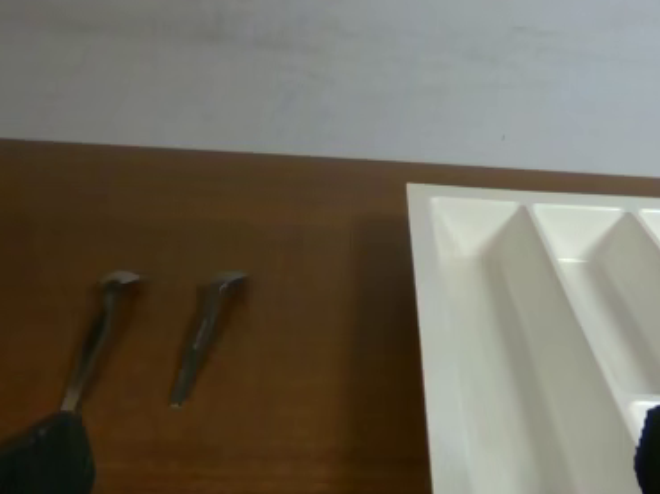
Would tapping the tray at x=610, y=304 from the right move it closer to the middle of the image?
yes
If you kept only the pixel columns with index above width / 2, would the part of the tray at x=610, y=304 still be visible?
yes
